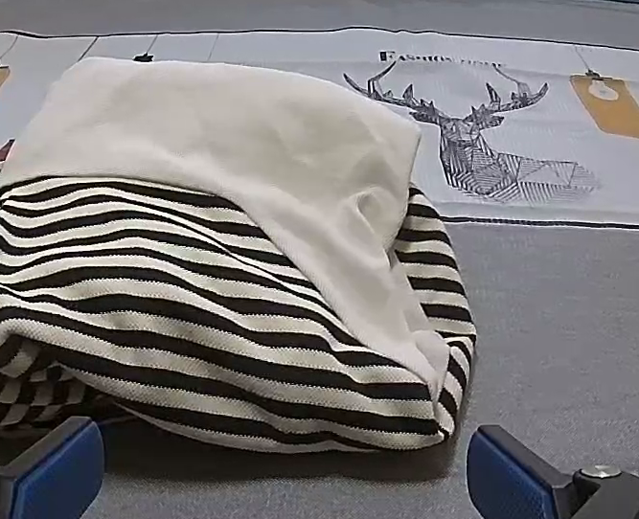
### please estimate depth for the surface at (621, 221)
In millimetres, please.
Close to 496 millimetres.

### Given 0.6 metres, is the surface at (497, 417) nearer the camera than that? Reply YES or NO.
YES.

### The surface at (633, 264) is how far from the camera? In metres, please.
0.458 metres.

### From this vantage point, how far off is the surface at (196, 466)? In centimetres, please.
It's 34.2 centimetres away.

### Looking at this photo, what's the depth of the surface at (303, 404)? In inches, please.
Around 12.5 inches.

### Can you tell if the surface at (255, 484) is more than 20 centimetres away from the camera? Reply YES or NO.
YES.

